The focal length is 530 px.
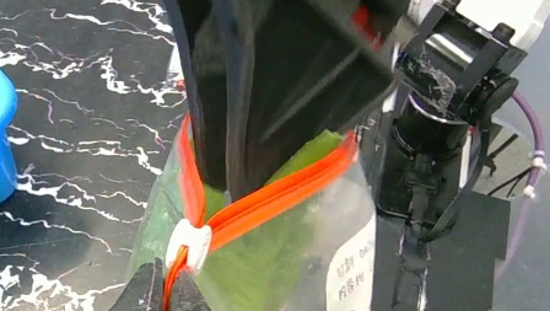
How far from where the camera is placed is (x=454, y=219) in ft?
1.677

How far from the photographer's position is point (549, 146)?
578 mm

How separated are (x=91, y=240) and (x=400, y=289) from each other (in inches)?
10.93

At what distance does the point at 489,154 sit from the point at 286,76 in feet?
1.395

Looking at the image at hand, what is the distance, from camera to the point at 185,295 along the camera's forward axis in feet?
0.383

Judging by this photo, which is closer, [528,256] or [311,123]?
[311,123]

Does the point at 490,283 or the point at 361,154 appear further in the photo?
the point at 361,154

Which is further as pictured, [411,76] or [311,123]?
[411,76]

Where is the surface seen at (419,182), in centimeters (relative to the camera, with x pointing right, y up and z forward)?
(13.1, -2.7, 52.8)

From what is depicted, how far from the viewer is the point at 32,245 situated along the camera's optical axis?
1.506ft

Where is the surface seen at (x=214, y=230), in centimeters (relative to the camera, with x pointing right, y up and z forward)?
(-1.9, -2.4, 16.8)

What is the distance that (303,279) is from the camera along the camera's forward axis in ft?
0.753

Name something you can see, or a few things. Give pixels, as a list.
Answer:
- clear bag [307, 271]

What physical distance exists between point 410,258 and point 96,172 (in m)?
0.306

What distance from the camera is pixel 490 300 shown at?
471mm

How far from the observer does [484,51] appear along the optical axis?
1.429ft

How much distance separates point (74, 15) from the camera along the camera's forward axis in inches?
25.72

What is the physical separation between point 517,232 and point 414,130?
12.8 cm
